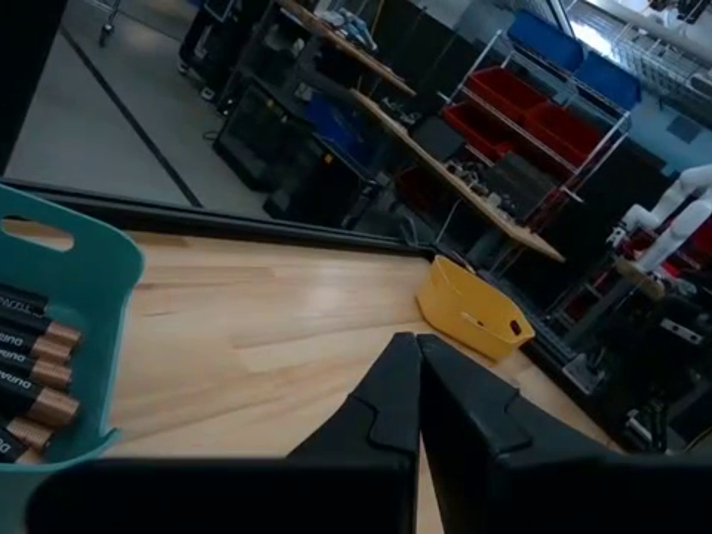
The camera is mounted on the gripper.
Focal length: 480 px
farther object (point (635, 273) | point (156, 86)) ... point (156, 86)
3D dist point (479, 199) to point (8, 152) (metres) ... 2.2
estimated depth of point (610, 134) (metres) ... 3.3
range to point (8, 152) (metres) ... 1.1
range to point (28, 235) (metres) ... 0.3
